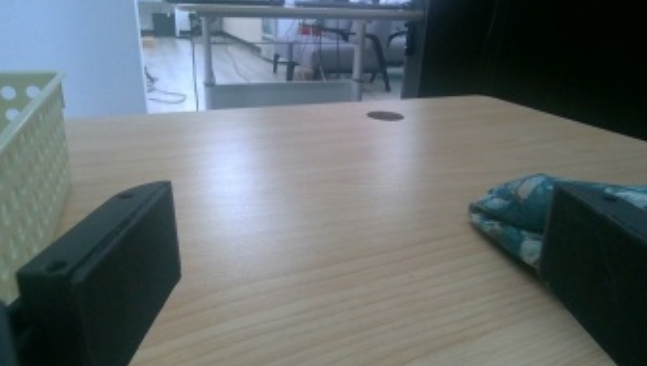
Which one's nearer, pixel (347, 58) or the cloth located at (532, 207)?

the cloth located at (532, 207)

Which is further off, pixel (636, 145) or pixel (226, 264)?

pixel (636, 145)

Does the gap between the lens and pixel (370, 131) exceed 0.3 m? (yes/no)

yes

